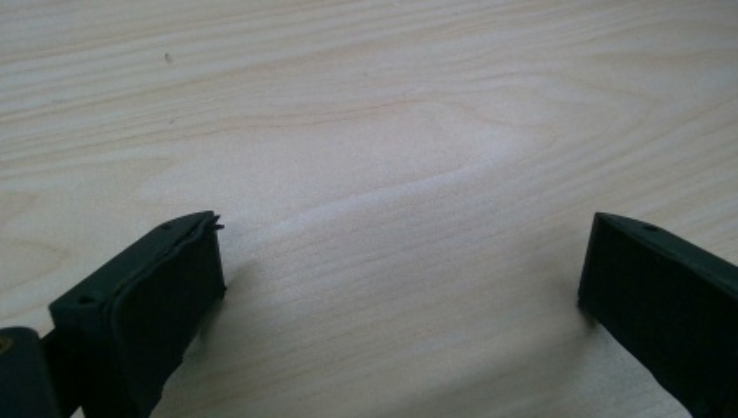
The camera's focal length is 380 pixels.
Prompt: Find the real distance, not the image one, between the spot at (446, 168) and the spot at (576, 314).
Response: About 53 mm.

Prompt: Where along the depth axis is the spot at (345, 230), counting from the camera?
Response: About 107 mm.

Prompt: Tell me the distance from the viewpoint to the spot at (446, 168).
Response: About 115 mm.

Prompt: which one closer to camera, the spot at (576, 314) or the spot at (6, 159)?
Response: The spot at (576, 314).

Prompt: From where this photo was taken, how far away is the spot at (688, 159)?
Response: About 117 mm.

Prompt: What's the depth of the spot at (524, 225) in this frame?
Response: About 107 mm.

